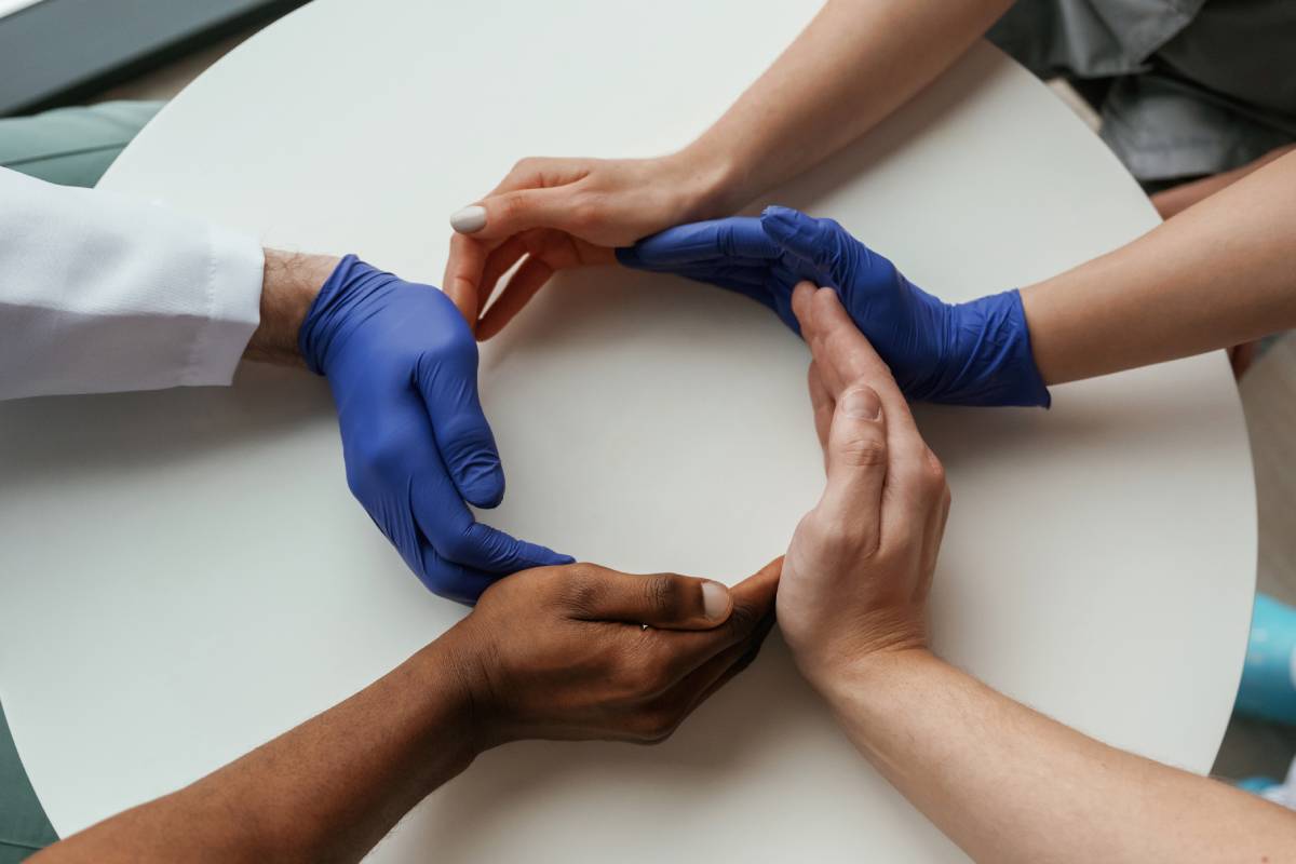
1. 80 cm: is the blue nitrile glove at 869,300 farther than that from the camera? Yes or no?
no
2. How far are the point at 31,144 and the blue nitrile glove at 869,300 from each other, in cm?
approx. 50.1 cm
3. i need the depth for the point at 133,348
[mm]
approx. 606 mm
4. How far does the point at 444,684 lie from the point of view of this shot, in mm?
approx. 550 mm
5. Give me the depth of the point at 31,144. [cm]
approx. 74.5 cm
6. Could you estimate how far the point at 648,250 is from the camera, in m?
approx. 0.637 m
